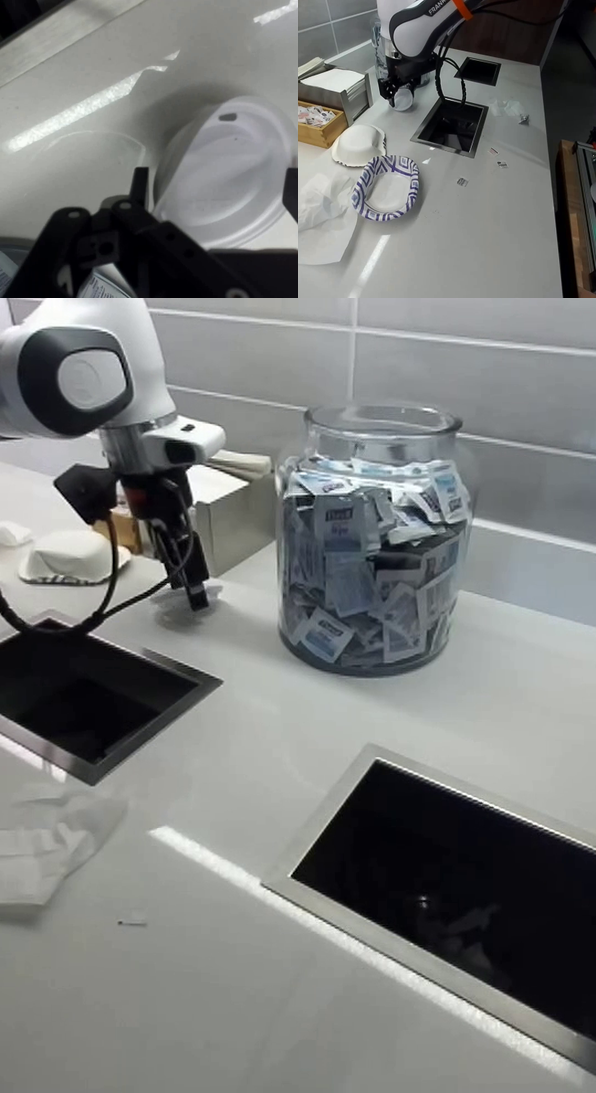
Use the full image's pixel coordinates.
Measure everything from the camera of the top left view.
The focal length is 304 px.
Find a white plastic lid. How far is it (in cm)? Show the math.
Location: (228, 178)
Opposite edges: (174, 136), (281, 203)
Size in pixels = √((281 − 174)² + (203 − 136)²) = 126 px
Actual size ≈ 7.1 cm
Depth = focal length × actual size ÷ size in pixels = 304 × 7.1 ÷ 126 = 17.1 cm
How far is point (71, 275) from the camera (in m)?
0.091
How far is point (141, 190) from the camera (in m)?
0.134
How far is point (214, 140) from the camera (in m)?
0.157
